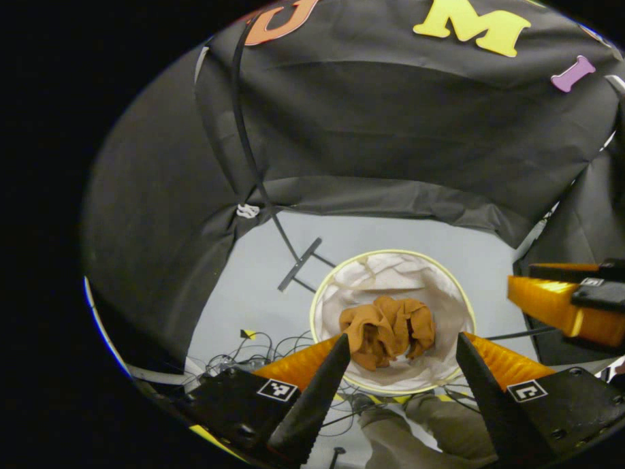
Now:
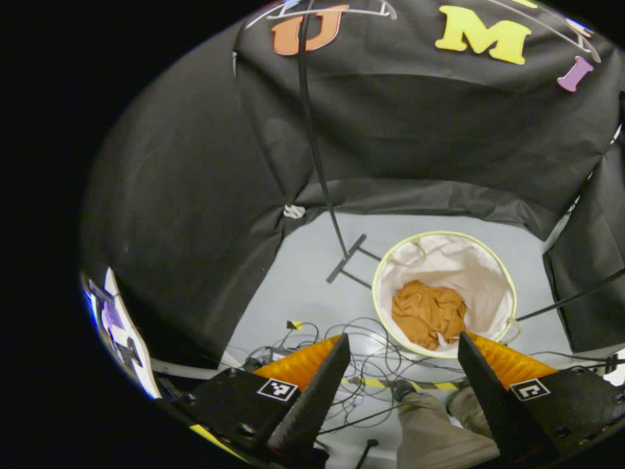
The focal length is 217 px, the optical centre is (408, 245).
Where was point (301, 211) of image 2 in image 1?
[255, 210]
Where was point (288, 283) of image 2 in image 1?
[241, 289]
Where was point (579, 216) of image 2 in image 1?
[556, 226]
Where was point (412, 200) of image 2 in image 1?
[373, 202]
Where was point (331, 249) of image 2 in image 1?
[284, 254]
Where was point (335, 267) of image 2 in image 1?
[288, 274]
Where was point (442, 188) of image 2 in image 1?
[407, 188]
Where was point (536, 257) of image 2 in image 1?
[505, 266]
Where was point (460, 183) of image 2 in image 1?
[428, 184]
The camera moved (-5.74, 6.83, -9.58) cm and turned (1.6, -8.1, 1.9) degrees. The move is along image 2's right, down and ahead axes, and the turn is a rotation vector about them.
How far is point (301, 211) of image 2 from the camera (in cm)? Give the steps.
In image 1: (255, 210)
Lens distortion: too large to triangulate
Estimated depth ≈ 114.6 cm
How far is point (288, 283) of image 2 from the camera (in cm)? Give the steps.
In image 1: (241, 289)
Lens distortion: too large to triangulate
Estimated depth ≈ 103.5 cm
